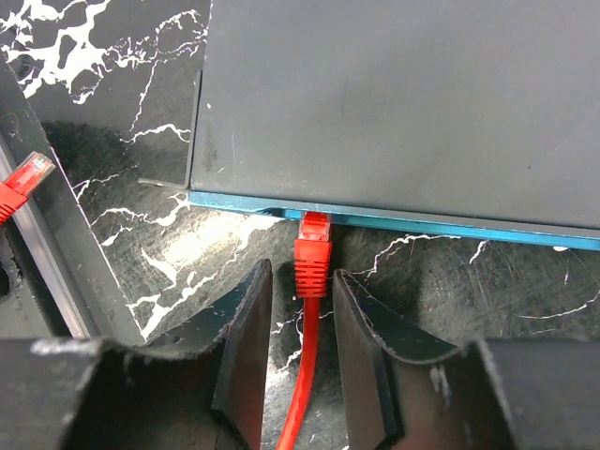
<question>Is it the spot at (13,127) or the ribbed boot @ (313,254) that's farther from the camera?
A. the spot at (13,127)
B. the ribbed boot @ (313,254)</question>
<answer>A</answer>
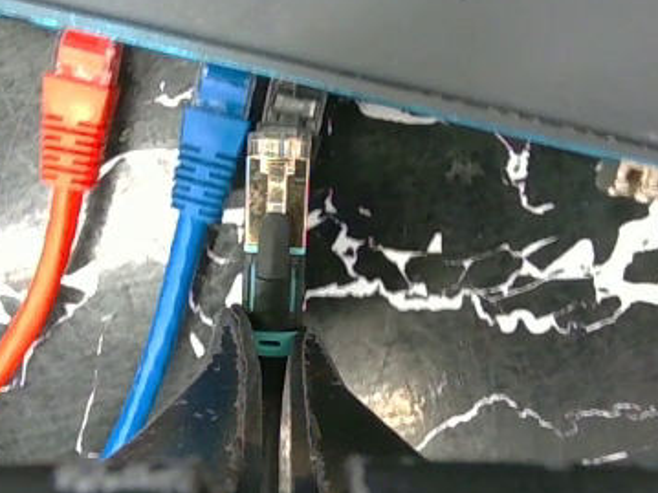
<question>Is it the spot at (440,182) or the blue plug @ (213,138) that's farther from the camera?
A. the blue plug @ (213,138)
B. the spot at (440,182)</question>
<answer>B</answer>
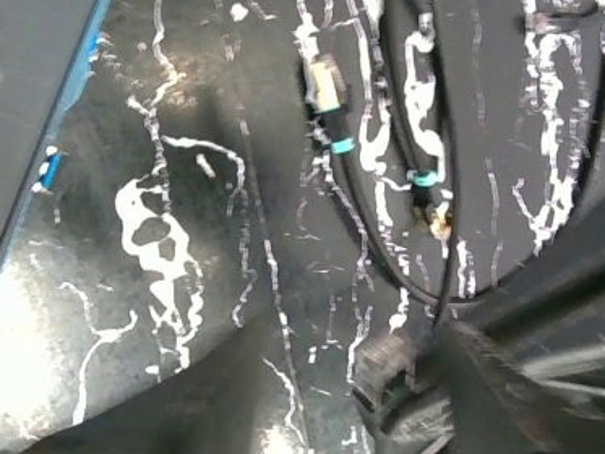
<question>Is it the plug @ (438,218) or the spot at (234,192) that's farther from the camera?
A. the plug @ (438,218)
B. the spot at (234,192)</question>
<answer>A</answer>
